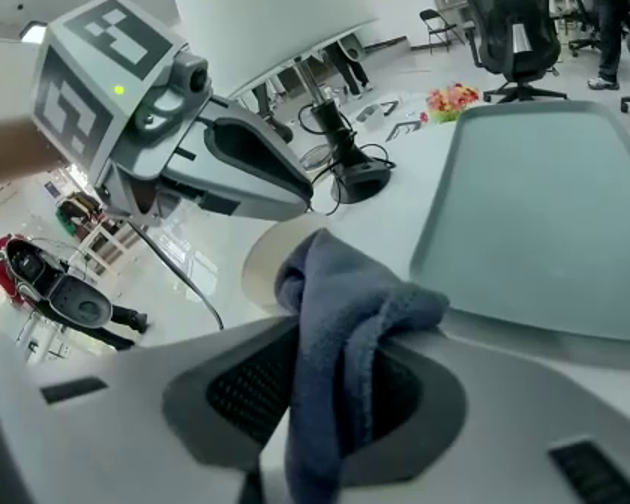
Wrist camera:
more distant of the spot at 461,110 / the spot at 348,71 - the spot at 348,71
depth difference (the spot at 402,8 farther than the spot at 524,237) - 8 ft
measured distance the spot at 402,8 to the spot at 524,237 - 17 ft
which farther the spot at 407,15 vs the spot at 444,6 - the spot at 407,15
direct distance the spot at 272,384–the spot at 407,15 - 17 ft
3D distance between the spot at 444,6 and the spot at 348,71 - 7 ft
